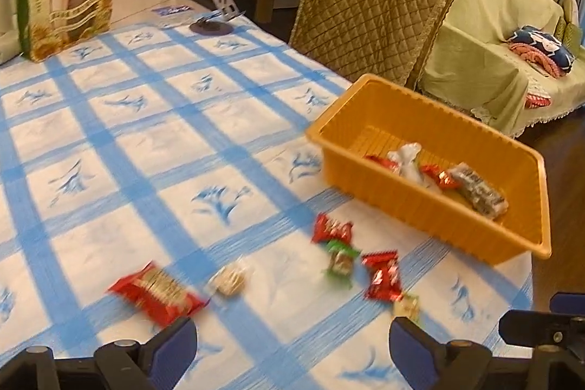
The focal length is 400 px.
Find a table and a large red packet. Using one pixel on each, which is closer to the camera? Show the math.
Table: pixel (88, 186), depth ~ 37.3 cm
Large red packet: pixel (158, 292), depth ~ 27.6 cm
Comparison: 27.6 < 37.3
Closer to the camera: large red packet
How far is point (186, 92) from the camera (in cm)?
52.4
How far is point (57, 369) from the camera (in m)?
0.079
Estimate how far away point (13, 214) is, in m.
0.330
